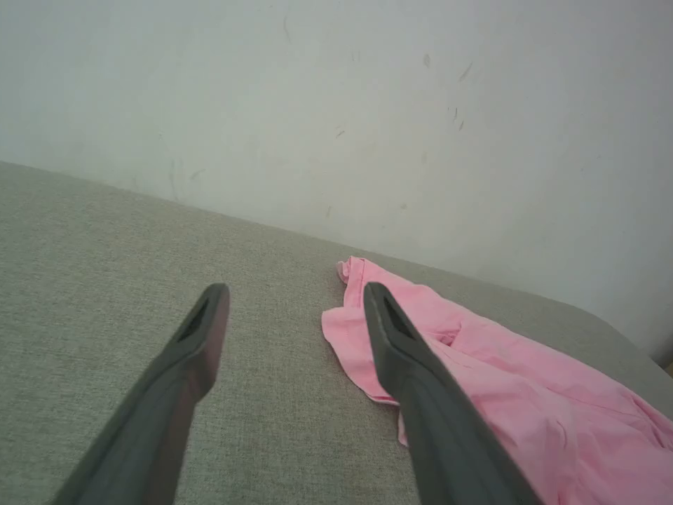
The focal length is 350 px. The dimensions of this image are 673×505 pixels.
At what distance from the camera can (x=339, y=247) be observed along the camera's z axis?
45.3 centimetres

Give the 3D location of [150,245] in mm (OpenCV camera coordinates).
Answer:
(-170, -6, 304)

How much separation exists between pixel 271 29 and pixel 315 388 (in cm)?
44.8

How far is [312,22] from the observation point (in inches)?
17.61

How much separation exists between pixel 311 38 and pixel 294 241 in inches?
11.02

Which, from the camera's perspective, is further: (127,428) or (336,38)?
(336,38)

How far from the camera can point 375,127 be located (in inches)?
21.07

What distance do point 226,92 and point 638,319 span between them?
1.049 m

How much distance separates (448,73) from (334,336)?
1.423 ft

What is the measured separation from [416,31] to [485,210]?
0.327m

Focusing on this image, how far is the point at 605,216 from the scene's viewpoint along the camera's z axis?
2.258ft

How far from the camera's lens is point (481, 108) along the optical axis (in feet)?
1.778

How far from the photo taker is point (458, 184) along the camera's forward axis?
0.608m

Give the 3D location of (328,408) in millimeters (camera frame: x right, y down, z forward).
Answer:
(-6, 101, 227)

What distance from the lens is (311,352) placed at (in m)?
0.261

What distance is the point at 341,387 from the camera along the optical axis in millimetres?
245

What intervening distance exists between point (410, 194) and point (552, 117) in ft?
0.817

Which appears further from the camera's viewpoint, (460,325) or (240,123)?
(240,123)

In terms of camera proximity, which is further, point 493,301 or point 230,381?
point 493,301

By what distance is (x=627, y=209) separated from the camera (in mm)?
684

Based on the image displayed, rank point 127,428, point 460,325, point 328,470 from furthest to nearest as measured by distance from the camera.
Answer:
1. point 460,325
2. point 328,470
3. point 127,428

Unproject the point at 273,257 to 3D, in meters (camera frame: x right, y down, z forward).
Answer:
(-0.068, 0.006, 0.363)

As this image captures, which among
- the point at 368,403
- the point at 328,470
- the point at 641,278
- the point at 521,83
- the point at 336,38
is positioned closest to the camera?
the point at 328,470
